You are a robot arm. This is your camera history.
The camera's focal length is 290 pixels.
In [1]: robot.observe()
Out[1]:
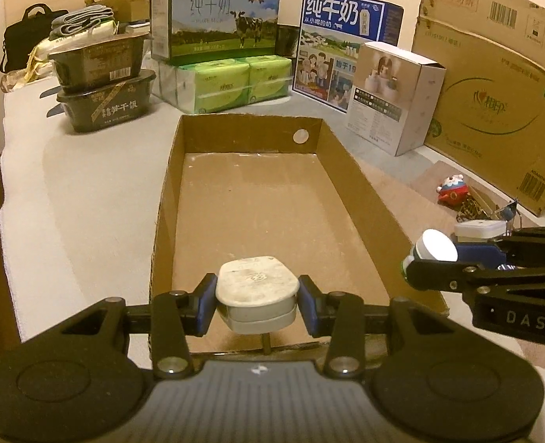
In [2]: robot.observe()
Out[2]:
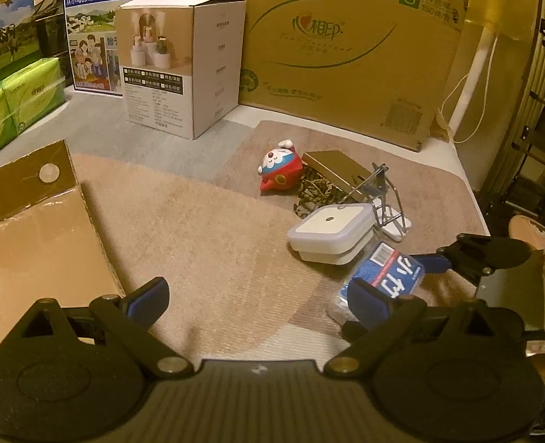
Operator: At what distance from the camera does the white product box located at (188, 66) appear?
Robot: 30.0 centimetres.
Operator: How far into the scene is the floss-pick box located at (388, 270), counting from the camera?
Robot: 22.8 centimetres.
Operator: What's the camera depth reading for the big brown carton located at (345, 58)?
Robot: 36.9 centimetres.
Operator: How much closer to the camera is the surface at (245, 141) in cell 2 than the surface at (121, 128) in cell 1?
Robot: 9.6 centimetres.
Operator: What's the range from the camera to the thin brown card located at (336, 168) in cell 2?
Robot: 34.0 centimetres.
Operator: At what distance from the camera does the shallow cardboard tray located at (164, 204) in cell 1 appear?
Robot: 25.3 centimetres.
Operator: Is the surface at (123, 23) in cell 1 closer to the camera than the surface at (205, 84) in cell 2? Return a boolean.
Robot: False
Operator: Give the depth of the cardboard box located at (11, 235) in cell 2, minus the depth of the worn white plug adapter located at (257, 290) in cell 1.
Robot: 8.9 centimetres.
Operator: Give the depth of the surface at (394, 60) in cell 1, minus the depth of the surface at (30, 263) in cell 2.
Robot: 21.1 centimetres.
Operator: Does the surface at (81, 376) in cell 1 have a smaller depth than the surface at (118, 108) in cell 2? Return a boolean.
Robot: True
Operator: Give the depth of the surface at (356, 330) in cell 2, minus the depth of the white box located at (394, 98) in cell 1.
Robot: -24.0 centimetres.
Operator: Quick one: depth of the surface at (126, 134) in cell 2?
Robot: 37.1 centimetres.
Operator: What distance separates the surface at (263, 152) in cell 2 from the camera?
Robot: 37.5 centimetres.
